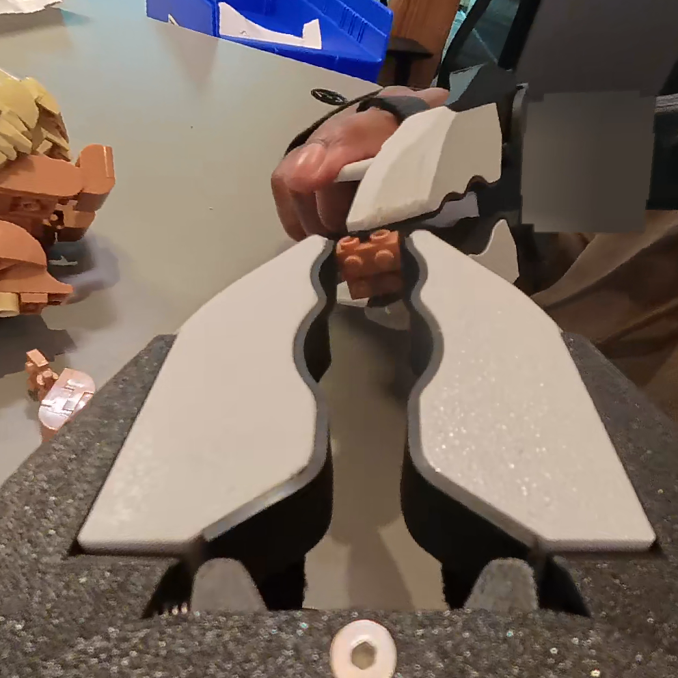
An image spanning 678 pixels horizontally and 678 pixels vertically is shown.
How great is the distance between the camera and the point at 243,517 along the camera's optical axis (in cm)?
6.9

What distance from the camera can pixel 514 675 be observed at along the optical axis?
51mm

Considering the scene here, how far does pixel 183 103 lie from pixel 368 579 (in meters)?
0.350

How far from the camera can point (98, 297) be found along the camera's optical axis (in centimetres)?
24.2

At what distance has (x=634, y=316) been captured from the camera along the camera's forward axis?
231 millimetres

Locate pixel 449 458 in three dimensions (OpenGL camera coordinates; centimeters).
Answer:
(1.5, -1.5, -7.4)

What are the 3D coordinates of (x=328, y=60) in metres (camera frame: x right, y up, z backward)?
(-0.009, 0.315, -0.586)

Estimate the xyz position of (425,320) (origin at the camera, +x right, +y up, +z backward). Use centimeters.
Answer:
(1.6, 0.4, -9.7)

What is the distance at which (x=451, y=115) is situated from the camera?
0.515ft

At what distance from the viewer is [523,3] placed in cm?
69.9

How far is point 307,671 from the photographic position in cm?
5.3

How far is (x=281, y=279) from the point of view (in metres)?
0.110

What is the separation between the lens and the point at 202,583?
0.205 feet
